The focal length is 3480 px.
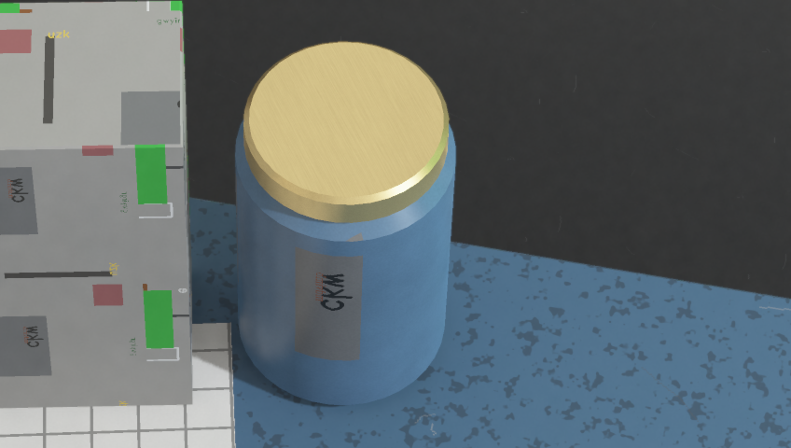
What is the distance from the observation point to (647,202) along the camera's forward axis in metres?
1.76

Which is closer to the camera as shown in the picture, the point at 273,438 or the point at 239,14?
the point at 273,438

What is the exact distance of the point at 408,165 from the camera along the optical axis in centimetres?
124.8

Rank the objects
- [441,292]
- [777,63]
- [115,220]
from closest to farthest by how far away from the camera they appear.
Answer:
[115,220] < [441,292] < [777,63]

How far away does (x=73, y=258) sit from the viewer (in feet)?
4.13

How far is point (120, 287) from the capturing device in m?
1.28

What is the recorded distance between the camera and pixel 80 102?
3.996ft

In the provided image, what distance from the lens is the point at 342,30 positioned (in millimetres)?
1692

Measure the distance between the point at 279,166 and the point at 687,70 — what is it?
46.2 cm

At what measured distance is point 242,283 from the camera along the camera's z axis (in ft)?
4.34

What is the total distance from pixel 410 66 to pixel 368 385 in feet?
0.44

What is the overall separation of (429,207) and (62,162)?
5.43 inches

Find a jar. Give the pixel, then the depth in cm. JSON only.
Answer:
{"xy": [343, 222], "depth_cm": 124.8}

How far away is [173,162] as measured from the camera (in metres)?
1.22

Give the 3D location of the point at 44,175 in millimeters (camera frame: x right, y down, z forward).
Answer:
(-123, -17, 1219)

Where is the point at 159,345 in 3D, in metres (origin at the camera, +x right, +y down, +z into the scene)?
(-0.089, 0.046, 1.308)

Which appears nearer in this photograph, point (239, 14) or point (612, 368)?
point (612, 368)

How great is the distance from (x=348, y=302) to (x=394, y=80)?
0.276 feet
